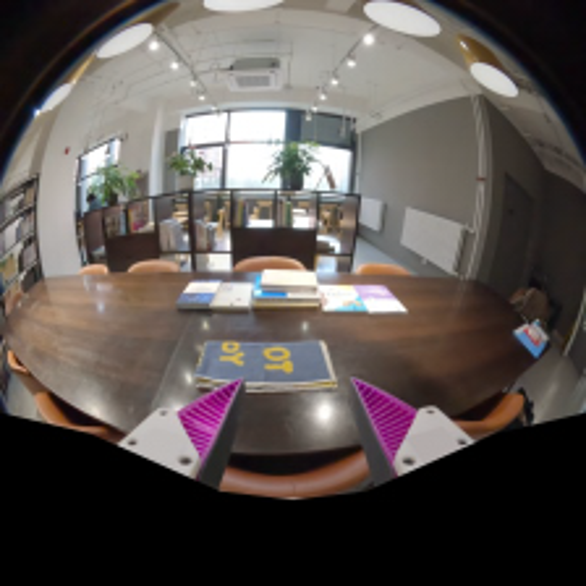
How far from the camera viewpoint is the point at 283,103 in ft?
13.71

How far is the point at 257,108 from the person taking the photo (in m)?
4.64

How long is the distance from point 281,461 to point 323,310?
0.61 metres

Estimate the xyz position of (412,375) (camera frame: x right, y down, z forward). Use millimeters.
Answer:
(351, 247, 581)

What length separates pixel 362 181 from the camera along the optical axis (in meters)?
5.40

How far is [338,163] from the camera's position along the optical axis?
5582mm

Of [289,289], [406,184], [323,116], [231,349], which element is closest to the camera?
[231,349]

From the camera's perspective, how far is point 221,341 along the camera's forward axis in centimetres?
69.3

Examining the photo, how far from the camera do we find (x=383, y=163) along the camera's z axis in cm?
416.7

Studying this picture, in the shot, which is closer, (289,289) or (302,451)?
(302,451)

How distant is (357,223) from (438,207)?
74.54 inches

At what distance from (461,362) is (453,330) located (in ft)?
0.69

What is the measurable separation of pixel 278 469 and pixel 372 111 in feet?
20.05

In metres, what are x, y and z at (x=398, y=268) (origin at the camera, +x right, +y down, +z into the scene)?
(0.679, -0.155, 1.362)

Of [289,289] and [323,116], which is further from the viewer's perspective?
[323,116]

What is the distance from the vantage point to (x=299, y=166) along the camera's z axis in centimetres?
176.2

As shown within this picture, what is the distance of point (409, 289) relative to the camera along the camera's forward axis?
114.5 cm

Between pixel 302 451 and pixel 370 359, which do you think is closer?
pixel 302 451

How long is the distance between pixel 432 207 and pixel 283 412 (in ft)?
11.87

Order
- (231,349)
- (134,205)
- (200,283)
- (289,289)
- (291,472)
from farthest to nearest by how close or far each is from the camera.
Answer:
(134,205) → (200,283) → (289,289) → (231,349) → (291,472)

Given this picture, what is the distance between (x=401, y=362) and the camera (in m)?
0.64

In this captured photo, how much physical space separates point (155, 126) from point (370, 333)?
6.77 m

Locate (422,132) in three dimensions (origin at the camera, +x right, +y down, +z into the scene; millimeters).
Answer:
(2161, -2682, 2615)
